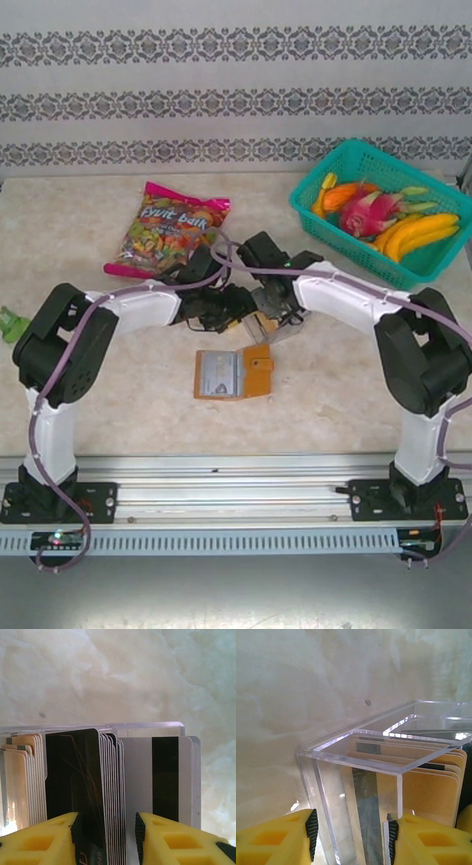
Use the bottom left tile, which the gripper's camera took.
Determine the lateral and vertical displacement of the end effector required to align it with the credit cards located at <70, 771> in the gripper's frame. In inches, please.
0.7 to the left / 1.0 up
At what distance from the camera does the credit cards located at <70, 771> appear in inches?
3.5
